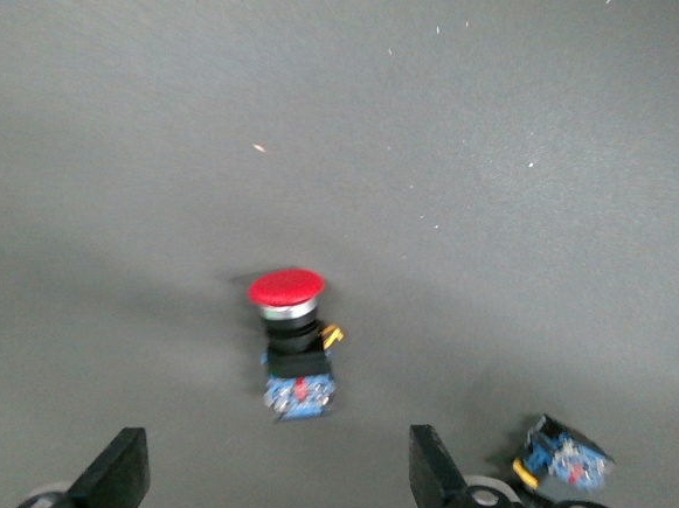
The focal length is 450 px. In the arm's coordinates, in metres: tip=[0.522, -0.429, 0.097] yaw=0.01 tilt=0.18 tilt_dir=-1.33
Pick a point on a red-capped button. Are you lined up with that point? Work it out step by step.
Red-capped button: pixel (289, 339)
Where the gripper would land: (282, 369)
Error right in the image: about 0.004 m
Error up in the image: about 0.017 m
Image right, in the arm's axes = (cos(yaw), sin(yaw)) = (cos(0.01), sin(0.01)) = (1.000, 0.010)
Image up, in the arm's axes = (-sin(yaw), cos(yaw)) = (-0.010, 1.000)
Move = error right * image right + error up * image up = 0.004 * (1.000, 0.010) + 0.017 * (-0.010, 1.000) = (0.004, 0.017) m
Goal = tip + move = (0.522, -0.429) + (0.004, 0.017) = (0.526, -0.412) m
Distance to move = sqrt(0.004^2 + 0.017^2) = 0.017 m
Lined up (within 0.02 m)? 0.017 < 0.02, so yes
